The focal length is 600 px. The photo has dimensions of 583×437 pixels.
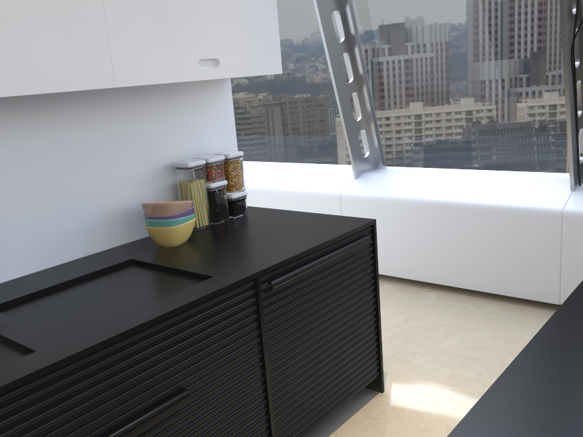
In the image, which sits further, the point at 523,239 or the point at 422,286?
the point at 422,286

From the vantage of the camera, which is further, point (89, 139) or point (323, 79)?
point (323, 79)

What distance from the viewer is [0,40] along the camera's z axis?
180 centimetres

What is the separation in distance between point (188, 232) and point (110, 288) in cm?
51

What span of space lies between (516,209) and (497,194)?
21 cm

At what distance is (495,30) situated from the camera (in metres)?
3.67

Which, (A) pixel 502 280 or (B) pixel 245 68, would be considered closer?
(B) pixel 245 68

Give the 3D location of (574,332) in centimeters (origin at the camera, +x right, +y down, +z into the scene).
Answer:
(68, 28, 145)

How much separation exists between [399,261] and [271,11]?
212 cm

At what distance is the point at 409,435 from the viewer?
2.52 metres

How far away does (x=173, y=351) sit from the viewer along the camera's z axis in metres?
1.82

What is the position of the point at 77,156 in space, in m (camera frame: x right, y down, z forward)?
(-0.86, -0.25, 2.41)

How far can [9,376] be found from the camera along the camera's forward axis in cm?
145

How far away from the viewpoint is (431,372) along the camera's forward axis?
3019 millimetres

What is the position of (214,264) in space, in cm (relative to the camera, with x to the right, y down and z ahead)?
(-28, 17, 221)

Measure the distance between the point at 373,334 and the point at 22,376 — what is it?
1.69 meters

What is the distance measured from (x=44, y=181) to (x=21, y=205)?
0.42 feet

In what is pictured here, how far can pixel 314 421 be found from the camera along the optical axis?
2461 mm

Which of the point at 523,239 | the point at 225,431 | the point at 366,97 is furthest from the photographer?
the point at 366,97

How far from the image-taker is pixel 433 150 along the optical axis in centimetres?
437

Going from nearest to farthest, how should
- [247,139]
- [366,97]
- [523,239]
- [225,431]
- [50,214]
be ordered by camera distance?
[225,431] < [50,214] < [523,239] < [366,97] < [247,139]

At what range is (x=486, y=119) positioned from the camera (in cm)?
400

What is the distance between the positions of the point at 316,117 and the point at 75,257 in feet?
9.30
